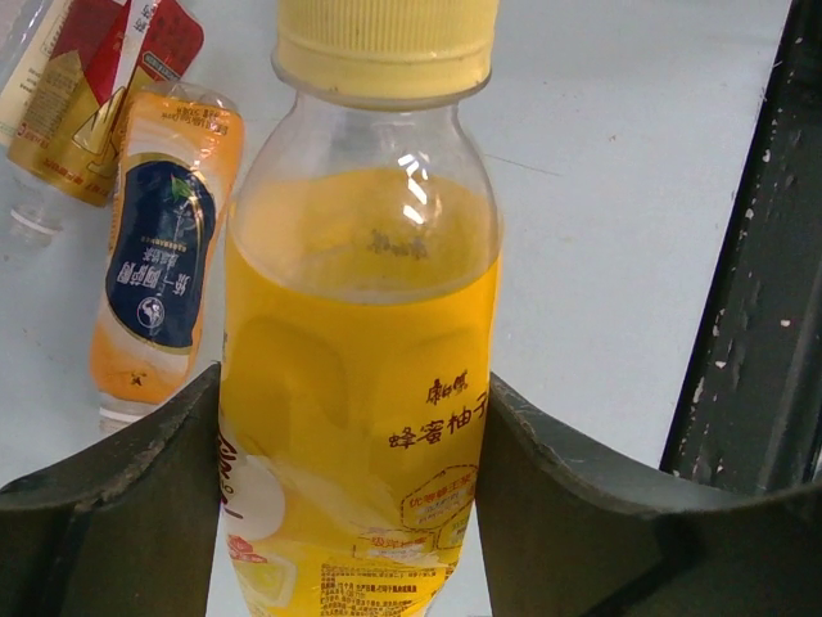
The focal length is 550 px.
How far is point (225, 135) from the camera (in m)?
0.33
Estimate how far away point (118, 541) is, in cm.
7.1
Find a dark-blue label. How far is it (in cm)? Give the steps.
Location: (168, 206)
Endpoints: (145, 339), (177, 162)
Size in pixels = √((177 − 145)² + (339 − 162)²) = 180 px
Real size ≈ 10.3 cm
Depth = focal length × real size ÷ size in pixels = 550 × 10.3 ÷ 180 = 31.5 cm
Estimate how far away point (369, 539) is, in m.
0.12
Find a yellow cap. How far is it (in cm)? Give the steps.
Location: (402, 50)
Endpoints: (276, 50), (491, 50)
Size in pixels = 491 − 276 = 215 px
Real size ≈ 3.0 cm
Depth = focal length × real size ÷ size in pixels = 550 × 3.0 ÷ 215 = 7.7 cm
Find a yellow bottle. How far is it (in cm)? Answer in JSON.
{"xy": [365, 228], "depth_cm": 8.7}
